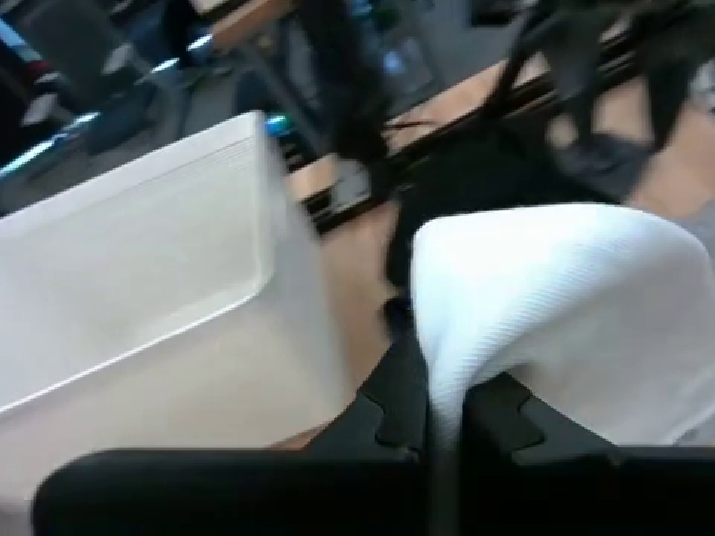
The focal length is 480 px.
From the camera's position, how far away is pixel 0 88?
3.770 m

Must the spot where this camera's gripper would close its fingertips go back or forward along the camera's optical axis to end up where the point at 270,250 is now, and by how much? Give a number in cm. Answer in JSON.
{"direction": "forward", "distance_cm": 27.8}

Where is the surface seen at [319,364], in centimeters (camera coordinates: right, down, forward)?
(-3.3, 8.6, 43.2)

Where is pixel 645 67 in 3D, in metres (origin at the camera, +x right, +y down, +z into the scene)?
(0.177, -0.123, 0.285)

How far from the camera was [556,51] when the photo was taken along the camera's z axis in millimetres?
268

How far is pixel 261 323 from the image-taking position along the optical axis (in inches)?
14.20

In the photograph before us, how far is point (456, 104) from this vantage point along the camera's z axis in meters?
0.729

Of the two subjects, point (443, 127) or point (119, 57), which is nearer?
point (443, 127)

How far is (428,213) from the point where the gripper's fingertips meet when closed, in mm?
388

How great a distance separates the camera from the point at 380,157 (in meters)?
0.641

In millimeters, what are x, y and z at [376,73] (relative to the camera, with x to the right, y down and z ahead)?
(22, -228, 568)

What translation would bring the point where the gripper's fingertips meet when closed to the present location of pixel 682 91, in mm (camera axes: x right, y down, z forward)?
(167, -120, 151)

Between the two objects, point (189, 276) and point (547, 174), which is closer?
point (547, 174)

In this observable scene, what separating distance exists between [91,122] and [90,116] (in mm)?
82

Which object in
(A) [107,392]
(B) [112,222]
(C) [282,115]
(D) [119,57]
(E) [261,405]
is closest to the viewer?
(A) [107,392]

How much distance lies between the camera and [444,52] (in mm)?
2564

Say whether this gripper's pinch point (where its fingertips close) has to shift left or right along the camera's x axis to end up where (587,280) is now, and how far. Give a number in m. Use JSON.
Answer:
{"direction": "right", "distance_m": 0.031}

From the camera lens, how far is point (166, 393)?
39.2cm

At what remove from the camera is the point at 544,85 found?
0.634 m

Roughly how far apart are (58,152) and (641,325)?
4.538 meters

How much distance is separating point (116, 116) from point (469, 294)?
3410mm

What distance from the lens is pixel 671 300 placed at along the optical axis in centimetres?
11.2

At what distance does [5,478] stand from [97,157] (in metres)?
3.100

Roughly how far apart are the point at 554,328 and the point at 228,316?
28.2cm

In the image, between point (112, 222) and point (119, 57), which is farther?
point (119, 57)

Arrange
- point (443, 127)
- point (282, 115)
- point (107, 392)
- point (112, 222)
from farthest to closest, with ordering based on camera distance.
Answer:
point (282, 115)
point (443, 127)
point (112, 222)
point (107, 392)

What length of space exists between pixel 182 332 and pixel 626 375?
296mm
